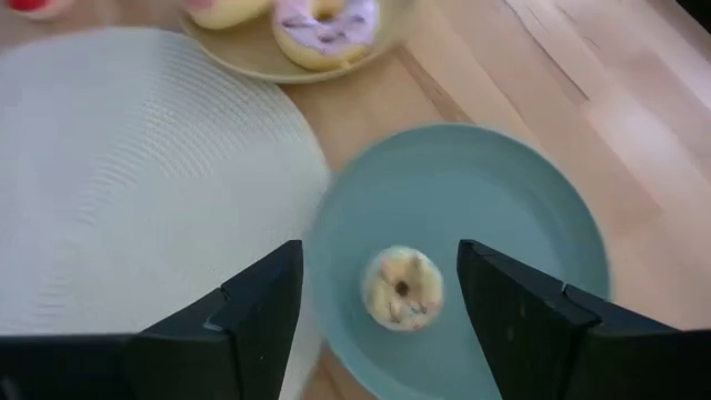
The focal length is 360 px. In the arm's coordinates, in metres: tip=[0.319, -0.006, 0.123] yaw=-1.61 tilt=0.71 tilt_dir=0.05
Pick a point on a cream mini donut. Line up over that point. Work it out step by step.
Cream mini donut: at (403, 287)
Where the gripper would land: (385, 292)
Error right in the picture: about 0.010 m
Error up in the picture: about 0.002 m
Picture right, in the arm's axes = (cos(yaw), sin(yaw)) = (cos(-1.61), sin(-1.61)) = (-0.039, -0.999)
Picture up, in the arm's axes = (-sin(yaw), cos(yaw)) = (0.999, -0.039)
Move = error right * picture right + error up * picture up = 0.010 * (-0.039, -0.999) + 0.002 * (0.999, -0.039) = (0.002, -0.010) m
Target = tip + move = (0.319, -0.006) + (0.002, -0.010) = (0.321, -0.016) m
Distance to move = sqrt(0.002^2 + (-0.010)^2) = 0.010 m
Lined up before the move (within 0.02 m)? 0.010 < 0.02, so yes
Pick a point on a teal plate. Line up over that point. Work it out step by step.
Teal plate: at (448, 183)
Where the gripper would land: (385, 292)
Error right in the picture: about 0.045 m
Error up in the picture: about 0.075 m
Picture right, in the arm's axes = (cos(yaw), sin(yaw)) = (cos(-1.61), sin(-1.61)) = (-0.039, -0.999)
Picture up, in the arm's axes = (-sin(yaw), cos(yaw)) = (0.999, -0.039)
Move = error right * picture right + error up * picture up = 0.045 * (-0.039, -0.999) + 0.075 * (0.999, -0.039) = (0.073, -0.048) m
Target = tip + move = (0.319, -0.006) + (0.073, -0.048) = (0.392, -0.054) m
Distance to move = sqrt(0.073^2 + (-0.048)^2) = 0.087 m
Lined up before the move (within 0.02 m)? 0.087 >= 0.02, so no
